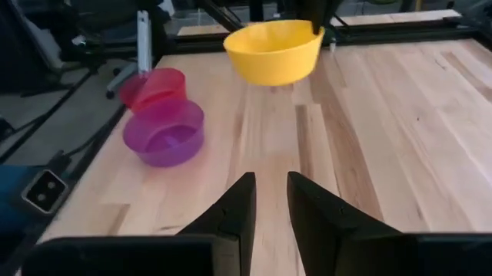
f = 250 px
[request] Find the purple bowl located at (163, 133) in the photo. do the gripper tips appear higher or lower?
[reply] lower
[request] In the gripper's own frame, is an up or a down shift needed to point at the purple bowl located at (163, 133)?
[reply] down
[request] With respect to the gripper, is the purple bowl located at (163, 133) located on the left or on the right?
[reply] left
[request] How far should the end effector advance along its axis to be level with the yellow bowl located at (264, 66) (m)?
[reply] 0.183
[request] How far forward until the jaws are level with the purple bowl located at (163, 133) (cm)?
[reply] 29.9
